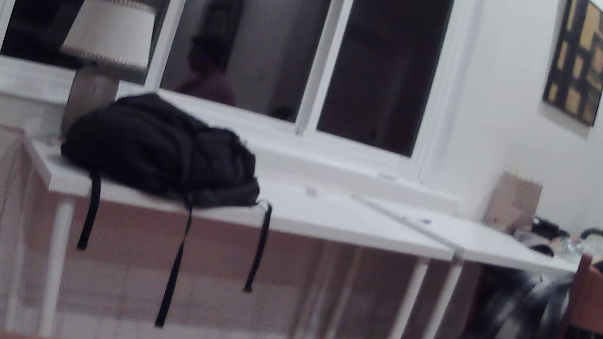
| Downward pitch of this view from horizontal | 5 deg |
